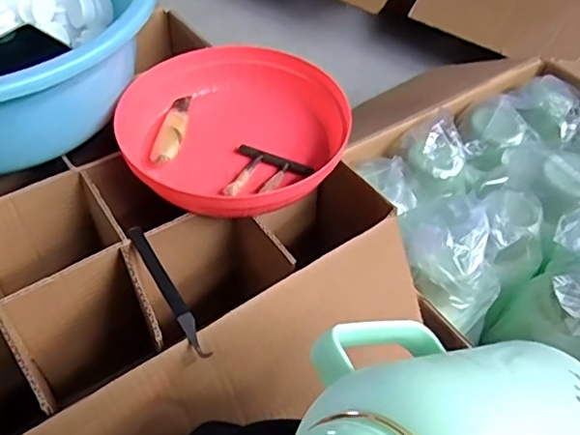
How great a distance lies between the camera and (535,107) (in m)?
0.911

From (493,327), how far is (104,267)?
1.800 feet

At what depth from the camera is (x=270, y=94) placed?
634 mm

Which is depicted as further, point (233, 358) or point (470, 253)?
point (470, 253)

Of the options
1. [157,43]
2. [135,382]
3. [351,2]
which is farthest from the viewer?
[351,2]

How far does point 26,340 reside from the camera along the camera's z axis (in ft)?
1.651

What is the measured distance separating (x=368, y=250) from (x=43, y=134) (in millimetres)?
330

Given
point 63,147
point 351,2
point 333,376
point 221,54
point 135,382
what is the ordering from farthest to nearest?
1. point 351,2
2. point 221,54
3. point 63,147
4. point 135,382
5. point 333,376

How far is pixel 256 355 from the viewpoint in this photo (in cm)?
48.3

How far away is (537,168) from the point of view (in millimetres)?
828

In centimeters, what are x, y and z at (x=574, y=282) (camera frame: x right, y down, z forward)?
(32.5, 7.4, 65.5)

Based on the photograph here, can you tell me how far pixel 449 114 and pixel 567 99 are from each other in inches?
9.38

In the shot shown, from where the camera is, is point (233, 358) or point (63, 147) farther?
point (63, 147)

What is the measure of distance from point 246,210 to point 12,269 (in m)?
0.261

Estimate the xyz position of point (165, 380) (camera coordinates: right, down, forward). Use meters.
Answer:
(-0.095, 0.124, 0.438)

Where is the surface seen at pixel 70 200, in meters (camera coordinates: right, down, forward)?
(-0.221, -0.017, 0.578)

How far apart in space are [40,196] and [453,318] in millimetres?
487

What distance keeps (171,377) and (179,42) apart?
51.4 centimetres

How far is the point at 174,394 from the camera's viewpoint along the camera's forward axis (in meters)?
0.443

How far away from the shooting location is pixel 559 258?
735mm

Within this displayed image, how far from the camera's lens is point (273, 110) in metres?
0.623

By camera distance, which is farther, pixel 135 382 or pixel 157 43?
pixel 157 43

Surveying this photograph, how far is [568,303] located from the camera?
0.662m
